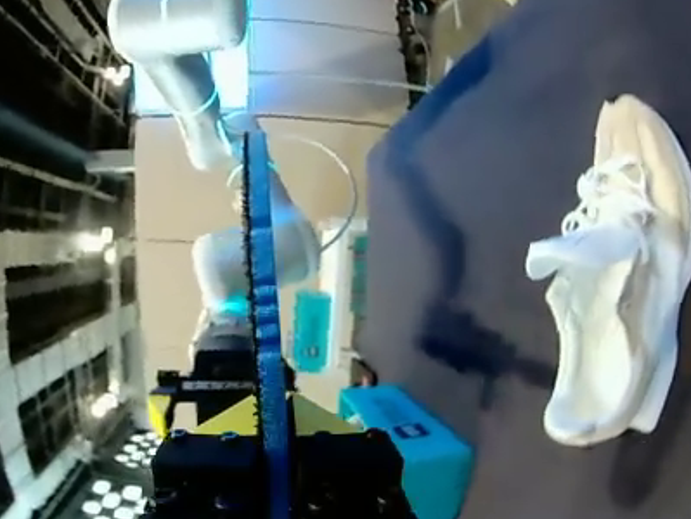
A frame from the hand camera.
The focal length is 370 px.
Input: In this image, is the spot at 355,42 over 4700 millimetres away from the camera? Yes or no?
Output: no
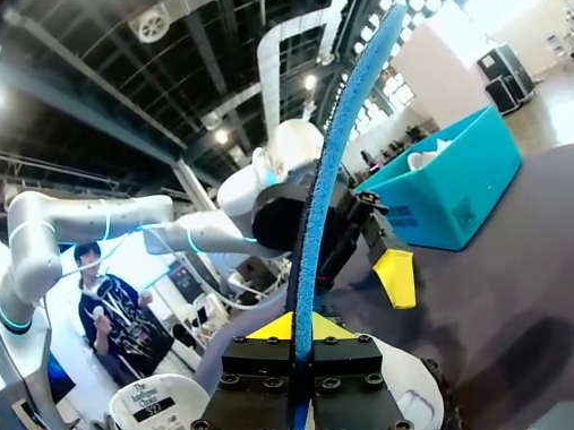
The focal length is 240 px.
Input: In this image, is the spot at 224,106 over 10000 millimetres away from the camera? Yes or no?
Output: no
